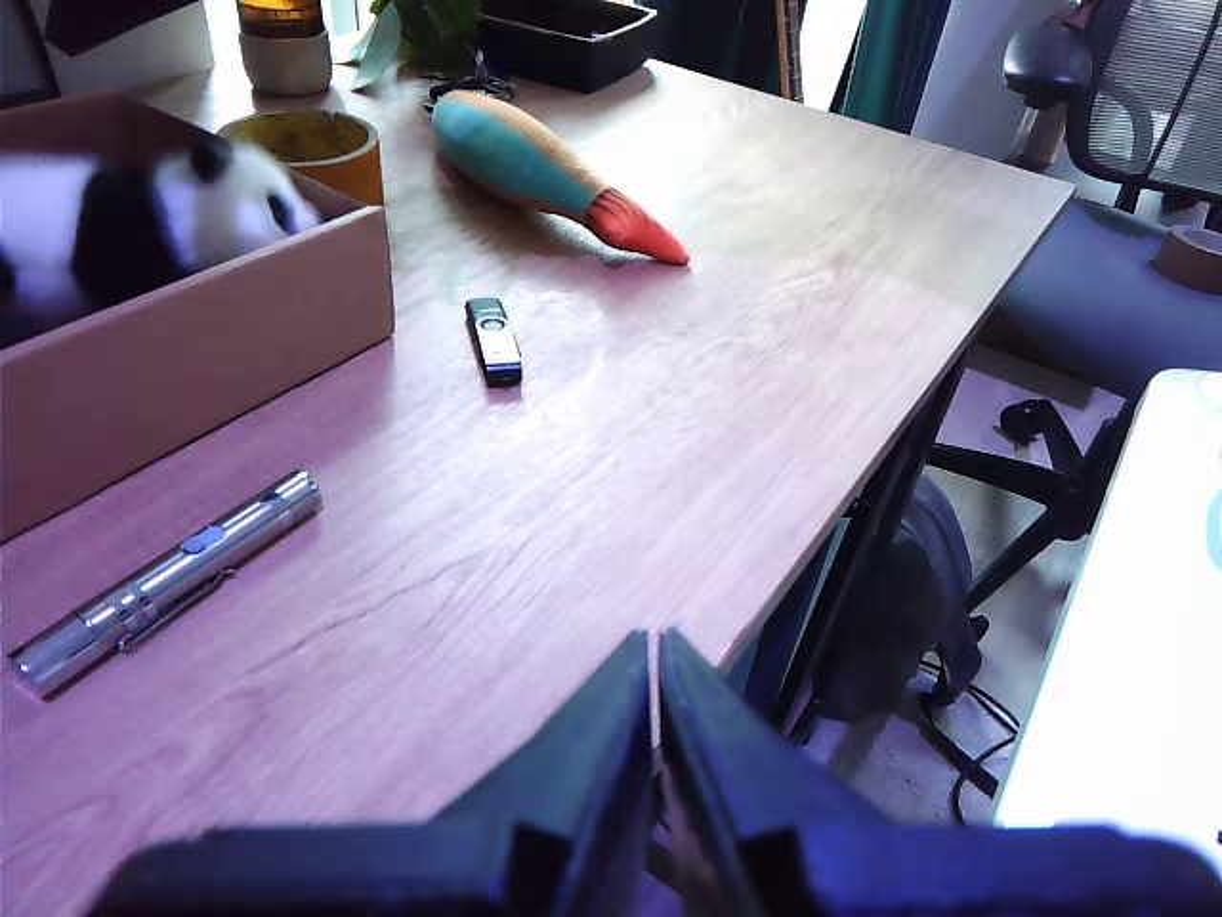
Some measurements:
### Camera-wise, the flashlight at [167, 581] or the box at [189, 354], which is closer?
That's the flashlight.

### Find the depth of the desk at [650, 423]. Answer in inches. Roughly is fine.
The camera is 16 inches from the desk at [650, 423].

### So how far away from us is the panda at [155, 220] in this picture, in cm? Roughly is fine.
That's 36 centimetres.

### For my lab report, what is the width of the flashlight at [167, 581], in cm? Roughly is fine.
Best guess: 2 centimetres.

